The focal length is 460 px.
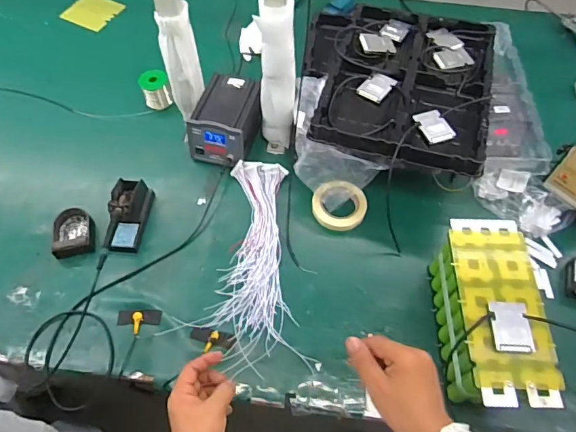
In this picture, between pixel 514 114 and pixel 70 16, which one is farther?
pixel 70 16

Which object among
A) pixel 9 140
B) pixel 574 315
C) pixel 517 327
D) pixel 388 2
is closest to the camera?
pixel 517 327

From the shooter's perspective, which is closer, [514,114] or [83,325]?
[83,325]

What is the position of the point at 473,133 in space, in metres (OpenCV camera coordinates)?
(0.380, -0.170, 0.922)

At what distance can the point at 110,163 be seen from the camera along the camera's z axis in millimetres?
1082

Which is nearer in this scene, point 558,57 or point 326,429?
point 558,57

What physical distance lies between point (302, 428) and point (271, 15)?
1.147 m

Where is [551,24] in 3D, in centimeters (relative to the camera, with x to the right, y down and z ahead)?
(72.4, -52.8, 122.7)

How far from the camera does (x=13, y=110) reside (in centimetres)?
119.0

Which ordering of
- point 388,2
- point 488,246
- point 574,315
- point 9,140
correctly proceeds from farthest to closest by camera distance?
point 388,2 → point 9,140 → point 574,315 → point 488,246

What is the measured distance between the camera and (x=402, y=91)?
961mm

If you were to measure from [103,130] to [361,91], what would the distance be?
644mm

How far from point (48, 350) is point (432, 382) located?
0.683 m

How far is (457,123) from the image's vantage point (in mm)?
954

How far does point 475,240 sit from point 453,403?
282 millimetres

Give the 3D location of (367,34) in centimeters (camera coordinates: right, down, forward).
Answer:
(18.6, -42.6, 105.8)

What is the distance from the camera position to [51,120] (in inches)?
46.20

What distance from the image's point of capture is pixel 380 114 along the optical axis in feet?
3.080

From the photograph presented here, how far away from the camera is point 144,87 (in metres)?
1.090

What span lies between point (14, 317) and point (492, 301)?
2.777ft

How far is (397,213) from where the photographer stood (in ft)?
3.219

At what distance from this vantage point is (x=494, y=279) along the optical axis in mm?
768

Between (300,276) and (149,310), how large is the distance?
0.966ft
